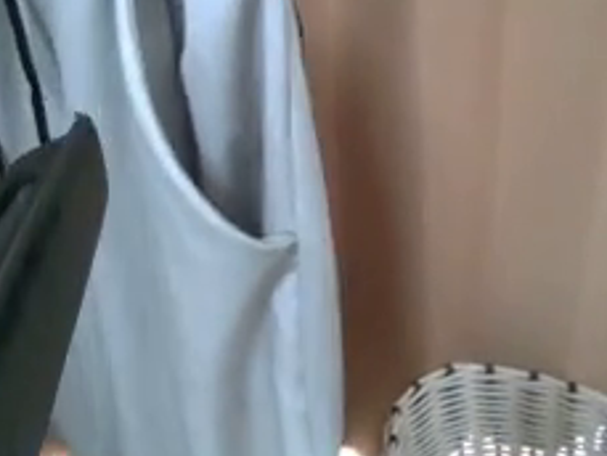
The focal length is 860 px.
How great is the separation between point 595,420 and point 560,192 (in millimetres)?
287

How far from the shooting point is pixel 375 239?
2.876 feet

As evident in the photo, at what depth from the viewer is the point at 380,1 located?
2.318 feet

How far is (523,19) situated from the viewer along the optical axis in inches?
29.20

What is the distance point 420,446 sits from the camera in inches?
27.85

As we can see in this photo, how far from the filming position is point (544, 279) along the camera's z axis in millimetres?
972

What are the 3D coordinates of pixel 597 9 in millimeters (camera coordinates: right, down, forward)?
(265, -197, 752)

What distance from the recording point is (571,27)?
75.8 cm

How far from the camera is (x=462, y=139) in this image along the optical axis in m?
0.819

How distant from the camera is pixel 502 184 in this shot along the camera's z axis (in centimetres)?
86.5

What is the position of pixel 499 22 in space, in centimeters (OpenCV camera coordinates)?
(17.3, -18.0, 74.0)

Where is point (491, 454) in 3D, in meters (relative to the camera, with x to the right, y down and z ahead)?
(0.161, 0.193, 0.731)

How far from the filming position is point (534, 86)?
79.2 centimetres
